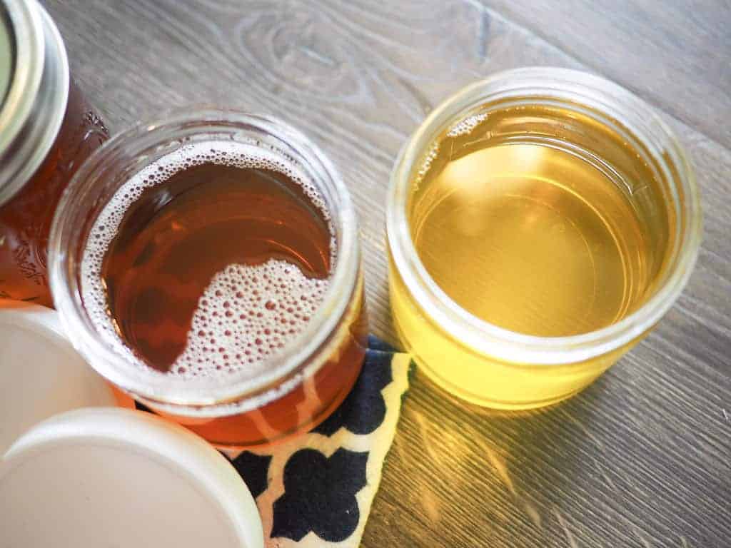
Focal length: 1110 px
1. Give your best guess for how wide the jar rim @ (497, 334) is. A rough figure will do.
To grasp the jar rim @ (497, 334), the gripper must open about 8 centimeters.
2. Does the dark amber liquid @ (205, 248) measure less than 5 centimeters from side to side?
no
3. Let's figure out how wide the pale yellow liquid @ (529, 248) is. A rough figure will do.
A gripper closing on the pale yellow liquid @ (529, 248) needs an opening of about 7 centimeters.
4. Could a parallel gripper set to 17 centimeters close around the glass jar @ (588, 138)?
yes
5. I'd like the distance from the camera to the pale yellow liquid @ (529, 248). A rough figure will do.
The pale yellow liquid @ (529, 248) is at a depth of 32 centimeters.
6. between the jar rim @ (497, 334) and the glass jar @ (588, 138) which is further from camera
Checking the jar rim @ (497, 334) against the glass jar @ (588, 138), the farther from the camera turns out to be the glass jar.
